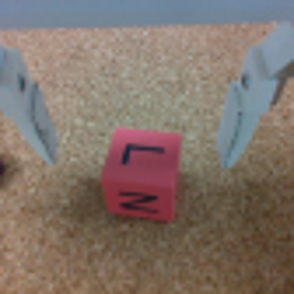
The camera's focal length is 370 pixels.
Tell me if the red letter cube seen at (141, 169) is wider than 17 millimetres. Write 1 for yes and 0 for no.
1
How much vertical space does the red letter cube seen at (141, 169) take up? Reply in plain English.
It stands 34 millimetres high.
